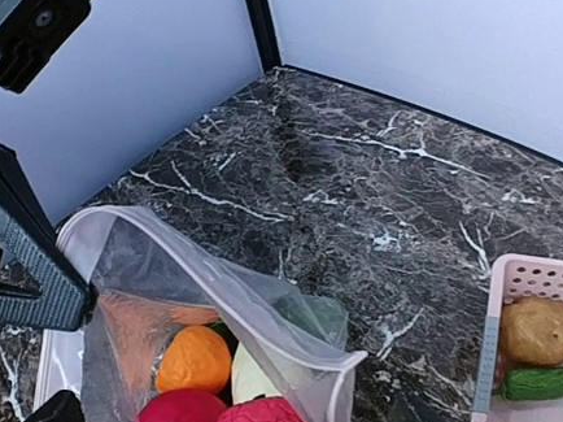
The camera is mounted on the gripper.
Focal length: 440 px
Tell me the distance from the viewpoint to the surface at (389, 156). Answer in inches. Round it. ~23 inches
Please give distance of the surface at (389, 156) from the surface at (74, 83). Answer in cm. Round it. ~46 centimetres
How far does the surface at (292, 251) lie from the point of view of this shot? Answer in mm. ~507 millimetres
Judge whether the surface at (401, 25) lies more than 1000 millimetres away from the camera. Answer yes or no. No
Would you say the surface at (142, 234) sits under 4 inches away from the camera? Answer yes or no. No
